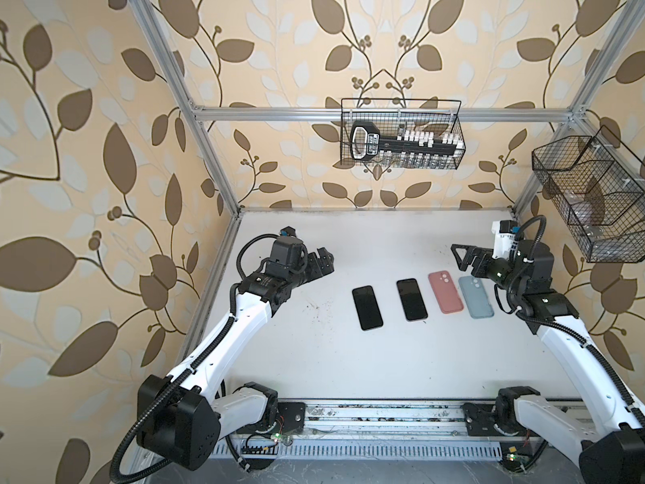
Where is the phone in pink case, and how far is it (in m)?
(414, 308), 0.947 m
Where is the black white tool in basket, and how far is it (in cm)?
(366, 142), 85.2 cm
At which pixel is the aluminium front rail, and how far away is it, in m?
(335, 428), 0.741 m
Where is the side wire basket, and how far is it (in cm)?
(616, 211), 74.0 cm
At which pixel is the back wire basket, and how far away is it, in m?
(396, 132), 0.822 m
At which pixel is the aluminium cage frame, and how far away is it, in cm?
(198, 116), 93.8 cm
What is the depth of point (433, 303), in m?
0.961
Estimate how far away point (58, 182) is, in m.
0.546
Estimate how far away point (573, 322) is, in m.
0.514
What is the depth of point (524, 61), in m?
0.826
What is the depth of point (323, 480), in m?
0.680
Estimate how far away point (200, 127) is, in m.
0.975
